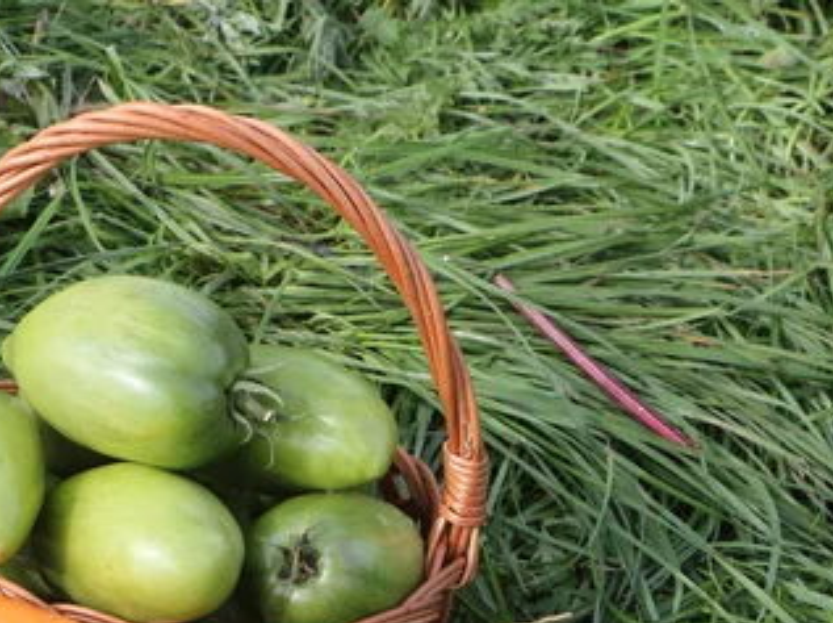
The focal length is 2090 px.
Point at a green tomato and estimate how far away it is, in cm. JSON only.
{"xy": [132, 371], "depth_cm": 71.2}
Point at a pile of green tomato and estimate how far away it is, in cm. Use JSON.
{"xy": [169, 466], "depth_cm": 73.3}
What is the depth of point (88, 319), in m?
0.725
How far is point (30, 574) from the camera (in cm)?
74.3
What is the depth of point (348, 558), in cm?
72.6
